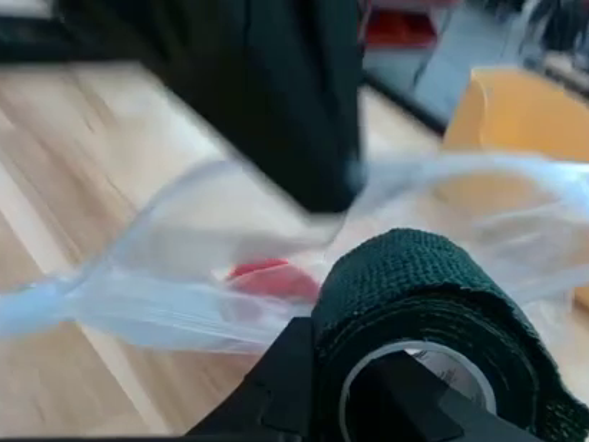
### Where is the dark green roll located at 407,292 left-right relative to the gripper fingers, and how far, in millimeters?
Roughly 11 mm right for the dark green roll located at 407,292.

